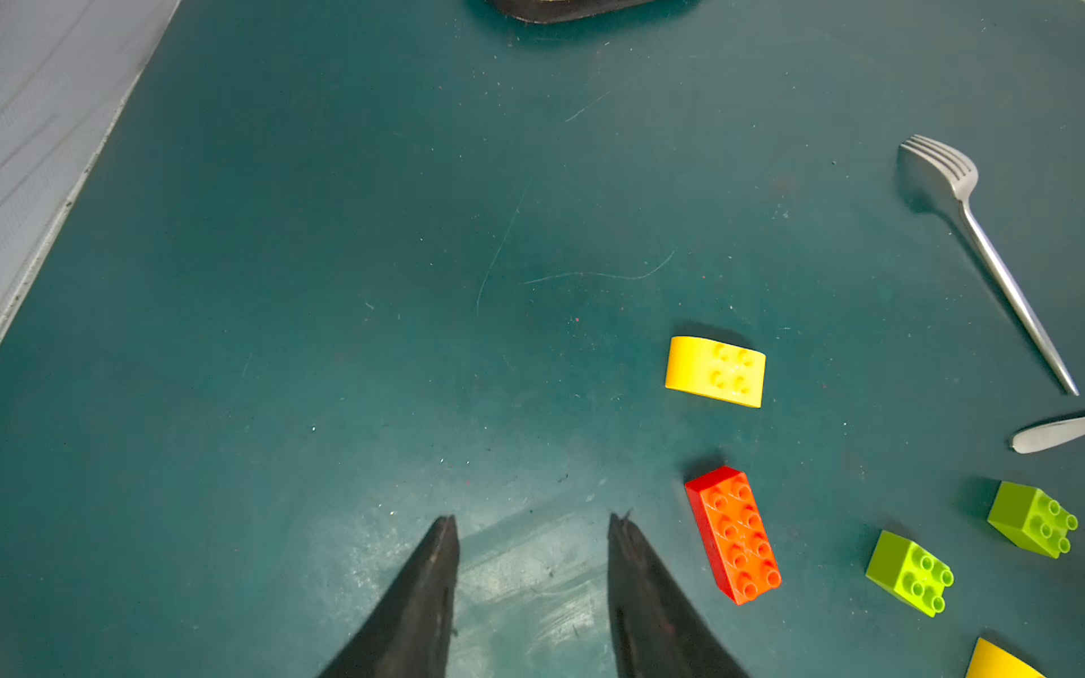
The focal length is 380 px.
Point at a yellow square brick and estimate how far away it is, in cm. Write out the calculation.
Location: (717, 370)
Endpoints: (668, 359), (763, 380)
Size in the image = sqrt((763 - 668)^2 + (380 - 359)^2) = 97 px
Physical size ≈ 5.8 cm
Distance = focal length * physical size / size in the image = 380 * 5.8 / 97 = 22.7 cm
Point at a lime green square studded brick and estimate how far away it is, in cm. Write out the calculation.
Location: (906, 570)
Endpoints: (897, 597), (924, 550)
Size in the image = sqrt((924 - 897)^2 + (597 - 550)^2) = 54 px
Physical size ≈ 3.2 cm
Distance = focal length * physical size / size in the image = 380 * 3.2 / 54 = 22.5 cm
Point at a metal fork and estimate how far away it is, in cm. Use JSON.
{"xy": [958, 170], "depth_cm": 28.1}
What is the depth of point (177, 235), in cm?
21.6
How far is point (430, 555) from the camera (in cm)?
10.2
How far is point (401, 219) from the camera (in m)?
0.235
